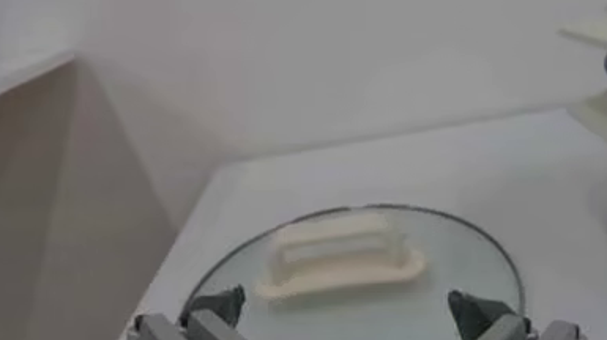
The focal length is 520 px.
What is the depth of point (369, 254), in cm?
40.8
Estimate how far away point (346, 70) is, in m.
0.708
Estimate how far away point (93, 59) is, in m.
0.735
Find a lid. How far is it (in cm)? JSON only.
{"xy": [391, 315], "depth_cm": 40.3}
